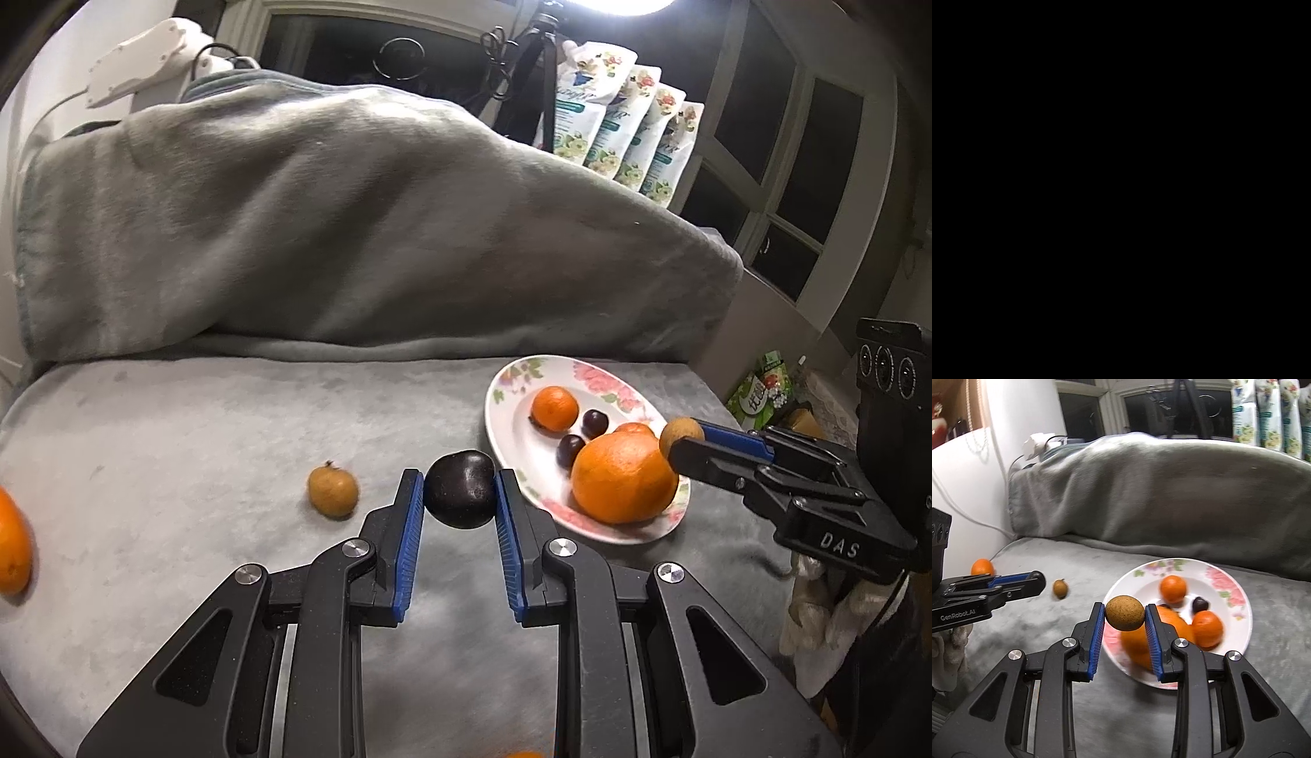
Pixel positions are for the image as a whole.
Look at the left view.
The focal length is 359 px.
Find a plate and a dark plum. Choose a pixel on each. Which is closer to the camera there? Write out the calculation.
Plate: pixel (512, 431), depth ≈ 24.9 cm
Dark plum: pixel (460, 489), depth ≈ 11.0 cm
Depths: 11.0 < 24.9
Closer to the camera: dark plum
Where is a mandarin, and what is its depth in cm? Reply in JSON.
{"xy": [555, 408], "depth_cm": 26.0}
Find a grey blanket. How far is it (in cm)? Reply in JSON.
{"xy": [204, 443], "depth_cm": 18.4}
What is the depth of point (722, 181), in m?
1.100
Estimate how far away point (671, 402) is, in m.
0.371
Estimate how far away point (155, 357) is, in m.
0.214
